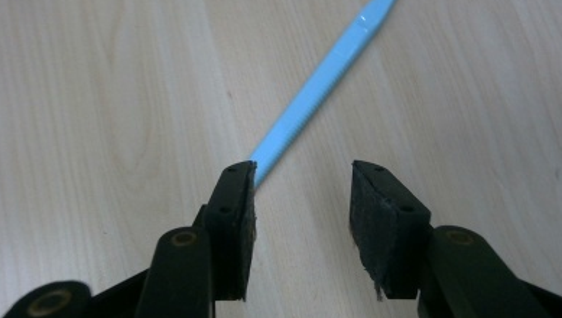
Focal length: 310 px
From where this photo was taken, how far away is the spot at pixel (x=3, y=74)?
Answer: 22 cm
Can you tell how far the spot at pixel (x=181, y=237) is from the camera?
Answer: 7 cm
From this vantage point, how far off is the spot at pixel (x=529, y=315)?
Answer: 5 cm
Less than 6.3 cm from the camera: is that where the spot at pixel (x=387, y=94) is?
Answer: nope
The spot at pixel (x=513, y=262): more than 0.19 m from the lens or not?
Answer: nope
